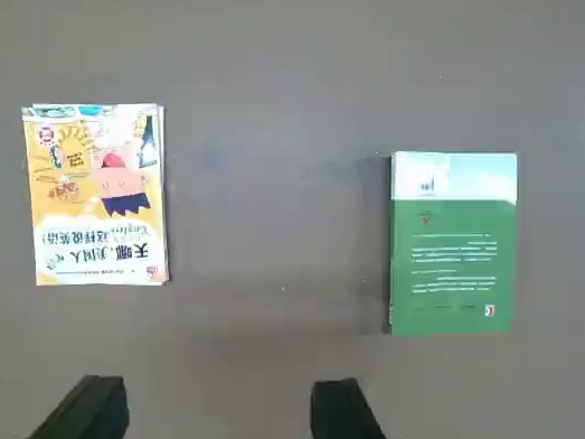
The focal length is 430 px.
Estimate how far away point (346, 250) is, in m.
0.60
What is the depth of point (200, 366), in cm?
61.7
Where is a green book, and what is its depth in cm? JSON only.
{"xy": [453, 199], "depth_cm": 56.7}
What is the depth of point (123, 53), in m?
0.57
